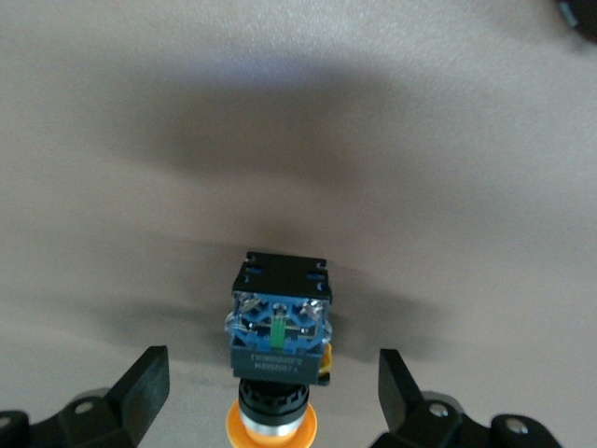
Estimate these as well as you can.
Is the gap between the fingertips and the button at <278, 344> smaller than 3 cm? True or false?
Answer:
False
